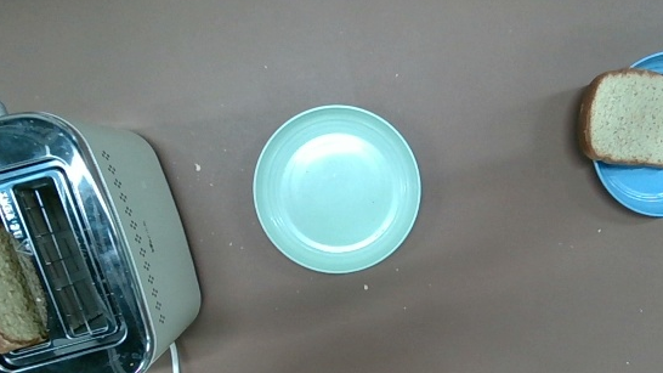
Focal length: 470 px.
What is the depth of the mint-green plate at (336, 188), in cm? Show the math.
Physical span ≈ 19.9 cm
Edges: (337, 106), (337, 272)
Span in pixels = 272 - 106 = 166 px
Distance from the camera = focal length * physical span / span in pixels = 470 * 19.9 / 166 = 56.3 cm
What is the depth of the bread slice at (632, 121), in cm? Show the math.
Physical span ≈ 10.9 cm
Edges: (628, 165), (637, 69)
Span in pixels = sqrt((637 - 628)^2 + (165 - 69)^2) = 96 px
Distance from the camera = focal length * physical span / span in pixels = 470 * 10.9 / 96 = 53.4 cm
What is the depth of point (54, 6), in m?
0.53
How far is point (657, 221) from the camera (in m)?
0.61
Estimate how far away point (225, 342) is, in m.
0.61
